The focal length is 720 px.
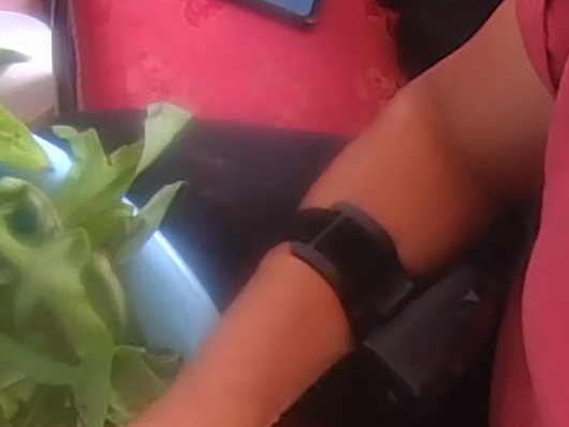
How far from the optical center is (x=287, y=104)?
53.0 centimetres

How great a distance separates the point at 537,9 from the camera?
28.9cm

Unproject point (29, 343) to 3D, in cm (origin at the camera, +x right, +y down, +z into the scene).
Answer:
(-13.0, 6.5, 36.3)

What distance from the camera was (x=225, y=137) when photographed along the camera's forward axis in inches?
15.89

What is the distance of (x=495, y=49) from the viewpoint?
32.9cm

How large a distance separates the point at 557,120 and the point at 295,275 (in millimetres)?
121

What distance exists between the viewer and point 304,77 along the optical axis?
1.792 ft

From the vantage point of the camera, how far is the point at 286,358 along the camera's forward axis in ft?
0.948

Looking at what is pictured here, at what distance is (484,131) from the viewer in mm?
323

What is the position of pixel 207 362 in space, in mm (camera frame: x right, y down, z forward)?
(-30, 56, 278)

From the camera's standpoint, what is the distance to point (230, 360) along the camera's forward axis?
274 mm

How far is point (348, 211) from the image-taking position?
32.5cm

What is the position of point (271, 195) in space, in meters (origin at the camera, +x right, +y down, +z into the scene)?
(-0.008, -0.011, 0.396)
